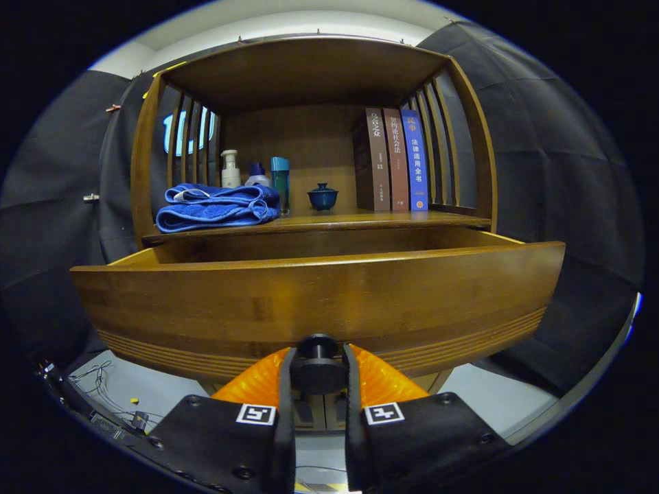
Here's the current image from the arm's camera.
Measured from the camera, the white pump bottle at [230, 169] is 44.3 cm away.
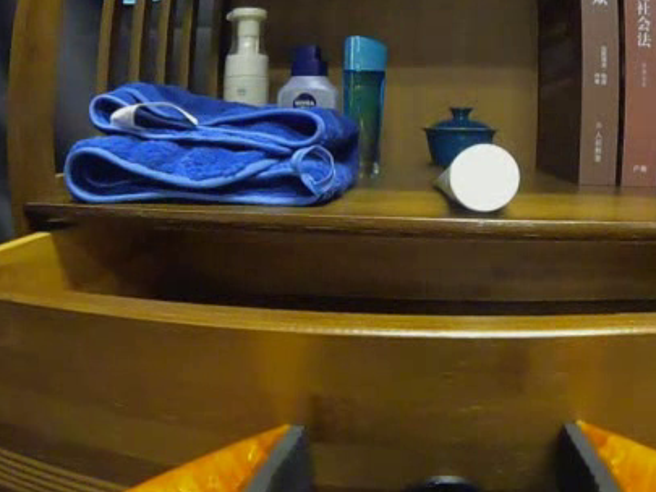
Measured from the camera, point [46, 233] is 30.3 cm away.
